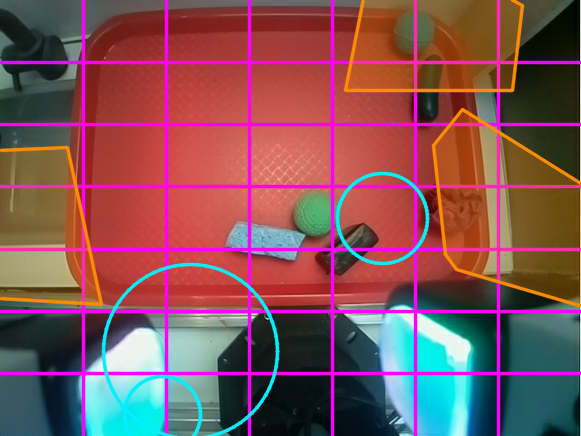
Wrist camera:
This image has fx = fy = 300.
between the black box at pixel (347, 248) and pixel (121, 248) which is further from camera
pixel (121, 248)
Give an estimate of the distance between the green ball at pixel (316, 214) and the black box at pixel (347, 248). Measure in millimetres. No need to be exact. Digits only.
42
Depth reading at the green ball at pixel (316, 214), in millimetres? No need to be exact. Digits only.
268
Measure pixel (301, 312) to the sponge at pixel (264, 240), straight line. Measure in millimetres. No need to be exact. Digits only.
74
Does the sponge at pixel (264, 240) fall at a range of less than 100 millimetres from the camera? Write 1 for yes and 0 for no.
0
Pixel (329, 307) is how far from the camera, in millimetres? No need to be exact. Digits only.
273
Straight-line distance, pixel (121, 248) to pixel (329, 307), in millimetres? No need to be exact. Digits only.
209
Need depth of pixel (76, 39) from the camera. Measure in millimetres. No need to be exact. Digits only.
309
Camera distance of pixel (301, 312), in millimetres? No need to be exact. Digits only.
272
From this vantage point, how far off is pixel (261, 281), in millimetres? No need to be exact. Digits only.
289
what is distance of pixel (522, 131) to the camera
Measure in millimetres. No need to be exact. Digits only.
276
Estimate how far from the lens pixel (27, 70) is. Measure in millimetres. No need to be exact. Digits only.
284
